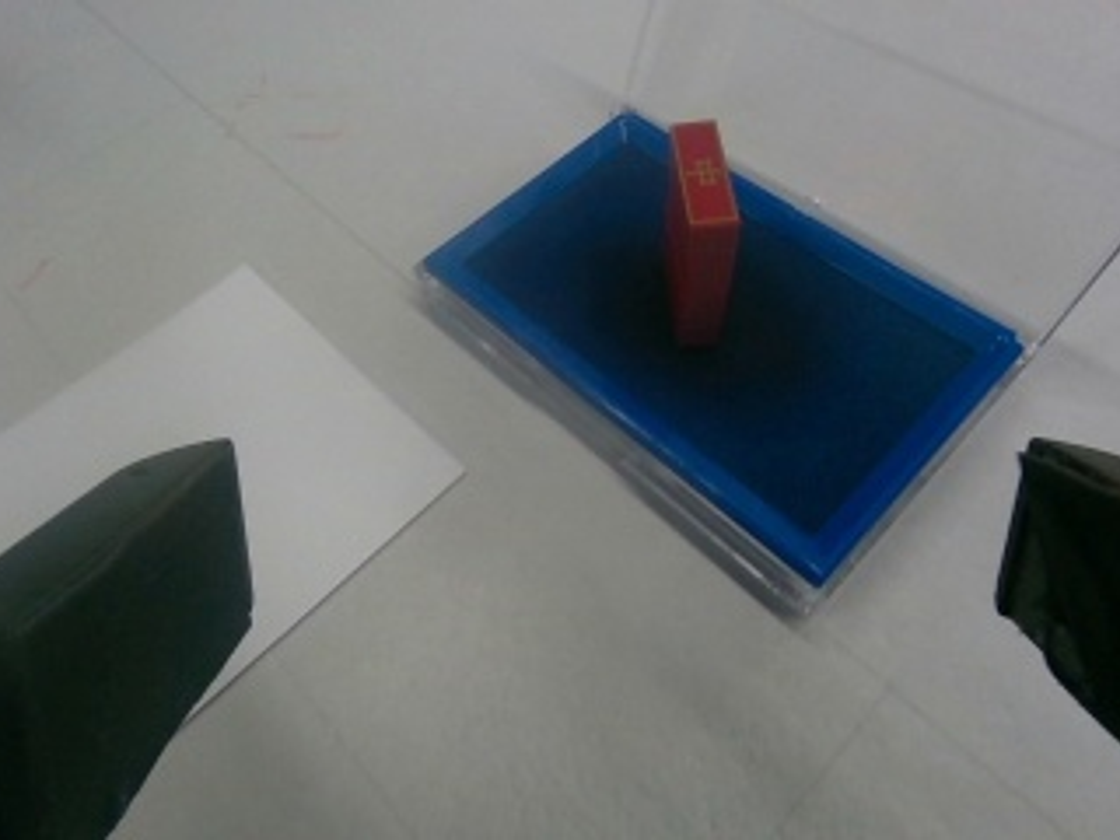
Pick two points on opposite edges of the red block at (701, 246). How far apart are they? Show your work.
Real size ≈ 5.1 cm
Edges: (701, 124), (701, 344)
Size in the image = 344 − 124 = 220 px
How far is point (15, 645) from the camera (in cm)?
5.5
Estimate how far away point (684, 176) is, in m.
0.162
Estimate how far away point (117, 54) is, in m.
0.305
